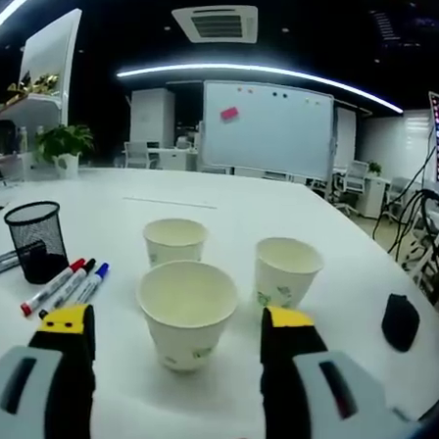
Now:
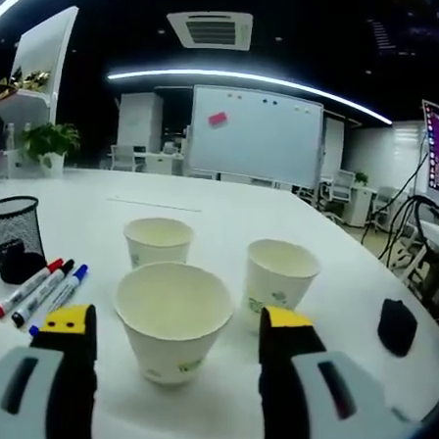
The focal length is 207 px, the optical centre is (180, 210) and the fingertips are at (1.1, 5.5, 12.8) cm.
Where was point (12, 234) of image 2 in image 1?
[34, 237]
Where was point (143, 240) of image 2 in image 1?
[160, 240]
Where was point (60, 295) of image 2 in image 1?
[84, 292]
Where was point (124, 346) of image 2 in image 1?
[145, 335]
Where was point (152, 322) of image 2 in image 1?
[169, 313]
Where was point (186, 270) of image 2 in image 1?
[199, 268]
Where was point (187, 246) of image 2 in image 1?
[202, 244]
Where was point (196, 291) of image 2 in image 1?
[207, 286]
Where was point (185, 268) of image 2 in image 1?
[199, 265]
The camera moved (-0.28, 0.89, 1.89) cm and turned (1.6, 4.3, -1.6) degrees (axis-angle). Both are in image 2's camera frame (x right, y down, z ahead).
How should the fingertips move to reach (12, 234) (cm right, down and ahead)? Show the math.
In image 1: (34, 237)
Lens distortion: too large to triangulate
Depth by eye ≈ 18.3 cm
Right of the camera ≈ -19.9 cm
Down from the camera ≈ 2.9 cm
Offset = (right, down, depth) - fingertips = (-19.9, 2.9, 18.3) - (1.1, 5.5, 12.8) = (-21.0, -2.6, 5.5) cm
Is that point where the fingertips would close? no
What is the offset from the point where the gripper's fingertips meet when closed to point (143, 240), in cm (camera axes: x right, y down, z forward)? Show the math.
In image 1: (160, 240)
Lens distortion: small
Without the rotation = (160, 240) rotated by (-1.6, -4.3, 1.6) degrees = (143, 245)
Parallax in y = 245 - 240 = 5 px, too small to triangulate
Depth by eye ≈ 22.9 cm
Right of the camera = (x - centre x) × depth / focal length = (143 - 180) × 22.9 / 207 = -4.1 cm
Down from the camera = (y - centre y) × depth / focal length = (240 - 210) × 22.9 / 207 = 3.3 cm
Offset = (right, down, depth) - fingertips = (-4.1, 3.3, 22.9) - (1.1, 5.5, 12.8) = (-5.2, -2.2, 10.1) cm
Is that point where the fingertips would close? no
